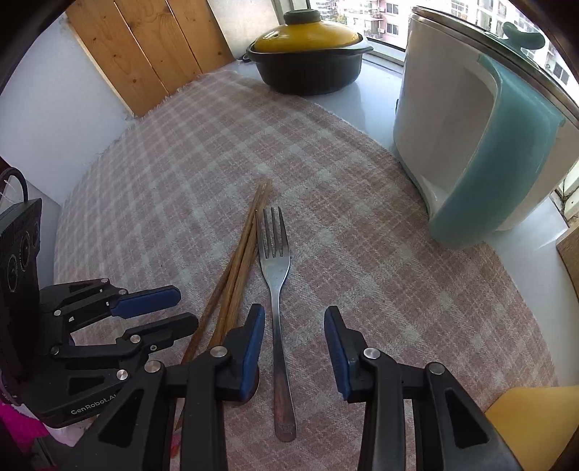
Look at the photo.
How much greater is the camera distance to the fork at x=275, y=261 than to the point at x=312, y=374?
3.3 cm

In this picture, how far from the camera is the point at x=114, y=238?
22.2 cm

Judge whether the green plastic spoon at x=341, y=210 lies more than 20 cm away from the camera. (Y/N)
not visible

